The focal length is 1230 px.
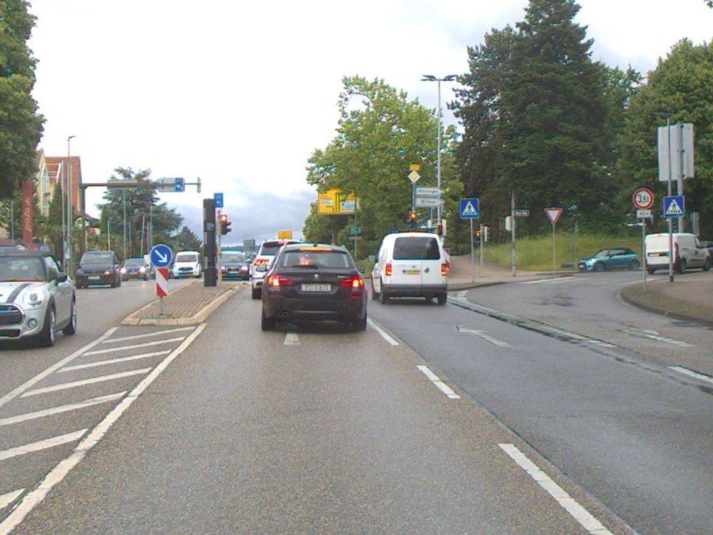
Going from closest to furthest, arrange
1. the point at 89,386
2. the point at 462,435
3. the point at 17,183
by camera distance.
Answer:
the point at 462,435, the point at 89,386, the point at 17,183

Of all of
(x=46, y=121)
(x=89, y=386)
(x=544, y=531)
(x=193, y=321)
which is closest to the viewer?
(x=544, y=531)

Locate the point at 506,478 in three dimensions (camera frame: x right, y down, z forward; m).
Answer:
(0.99, 1.33, 8.16)

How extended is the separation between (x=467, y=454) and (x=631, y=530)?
2370mm

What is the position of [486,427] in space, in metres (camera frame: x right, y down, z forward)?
(1.09, 1.29, 10.42)

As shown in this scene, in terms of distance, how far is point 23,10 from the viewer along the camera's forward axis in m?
71.8

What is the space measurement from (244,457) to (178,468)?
529 mm

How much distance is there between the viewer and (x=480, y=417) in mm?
10918

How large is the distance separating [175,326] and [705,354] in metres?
9.77

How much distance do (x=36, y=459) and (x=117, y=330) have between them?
1347cm

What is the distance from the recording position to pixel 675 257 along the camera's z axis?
57692mm

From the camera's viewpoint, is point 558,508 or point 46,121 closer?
point 558,508

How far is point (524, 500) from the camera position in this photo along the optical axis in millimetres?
7447

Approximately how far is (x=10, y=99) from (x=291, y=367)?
184 feet

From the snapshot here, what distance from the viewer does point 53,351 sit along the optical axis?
18.0 meters

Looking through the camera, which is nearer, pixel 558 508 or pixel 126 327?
pixel 558 508

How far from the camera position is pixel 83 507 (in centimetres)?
711

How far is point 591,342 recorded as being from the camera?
63.2 ft

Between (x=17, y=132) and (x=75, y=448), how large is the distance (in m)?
62.7

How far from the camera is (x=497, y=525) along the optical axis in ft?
22.4

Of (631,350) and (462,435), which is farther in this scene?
(631,350)

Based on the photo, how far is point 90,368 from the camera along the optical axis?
50.1ft

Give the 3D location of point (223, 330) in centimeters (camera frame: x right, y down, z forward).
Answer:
(-235, 106, 2154)
